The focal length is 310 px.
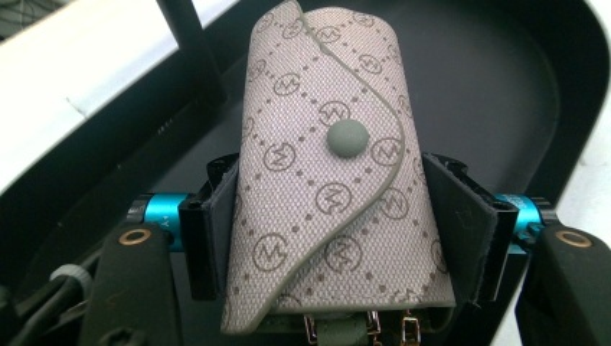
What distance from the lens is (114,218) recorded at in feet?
0.430

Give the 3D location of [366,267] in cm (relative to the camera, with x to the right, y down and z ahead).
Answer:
(1.3, 2.0, 6.6)

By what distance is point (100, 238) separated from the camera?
128mm

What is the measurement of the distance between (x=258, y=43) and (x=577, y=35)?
14.8 cm

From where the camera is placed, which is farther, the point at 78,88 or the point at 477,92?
the point at 78,88

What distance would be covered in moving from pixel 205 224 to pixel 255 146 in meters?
0.022

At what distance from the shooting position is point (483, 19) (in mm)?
171

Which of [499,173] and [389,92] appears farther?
[499,173]

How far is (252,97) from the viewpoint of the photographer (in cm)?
8.6

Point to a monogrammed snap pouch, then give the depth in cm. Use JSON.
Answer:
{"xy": [335, 188], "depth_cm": 6.9}

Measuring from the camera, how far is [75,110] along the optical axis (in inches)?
6.57

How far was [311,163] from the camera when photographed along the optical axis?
0.234 feet

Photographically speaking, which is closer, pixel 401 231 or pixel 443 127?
pixel 401 231

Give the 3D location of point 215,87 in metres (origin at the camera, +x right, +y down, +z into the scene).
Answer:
(-0.043, -0.041, 0.149)

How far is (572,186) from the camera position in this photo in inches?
5.17

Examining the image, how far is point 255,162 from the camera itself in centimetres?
7.6

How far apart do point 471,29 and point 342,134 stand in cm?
14.6

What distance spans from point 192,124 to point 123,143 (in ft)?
0.100
